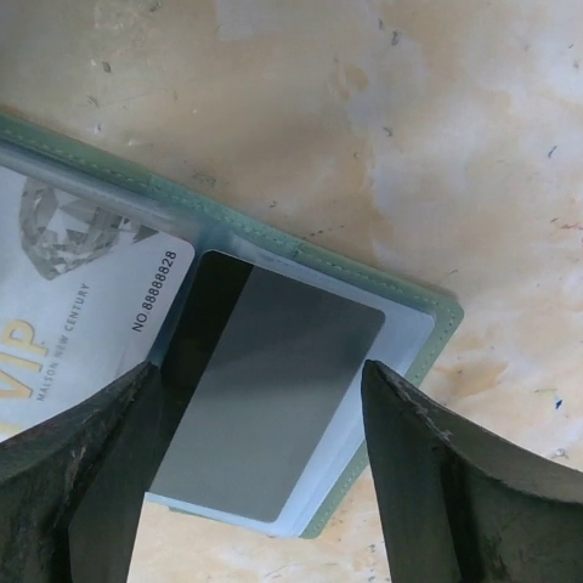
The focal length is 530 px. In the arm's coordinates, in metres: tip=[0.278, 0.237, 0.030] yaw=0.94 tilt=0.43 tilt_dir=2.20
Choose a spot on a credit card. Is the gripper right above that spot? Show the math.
Credit card: at (67, 272)
Going straight down, the gripper lands at: (256, 352)
Offset right in the picture ≈ -0.048 m
Offset up in the picture ≈ 0.030 m
Picture right, in the arm's axes = (cos(yaw), sin(yaw)) = (cos(0.94), sin(0.94)) = (0.590, 0.808)
Picture up, in the arm's axes = (-sin(yaw), cos(yaw)) = (-0.808, 0.590)
Move = offset right * picture right + offset up * picture up = -0.048 * (0.590, 0.808) + 0.030 * (-0.808, 0.590) = (-0.053, -0.021) m
Target = tip + move = (0.278, 0.237) + (-0.053, -0.021) = (0.225, 0.216) m
Distance to move = sqrt((-0.053)^2 + (-0.021)^2) = 0.057 m
Lined up (within 0.02 m)? 0.057 >= 0.02, so no
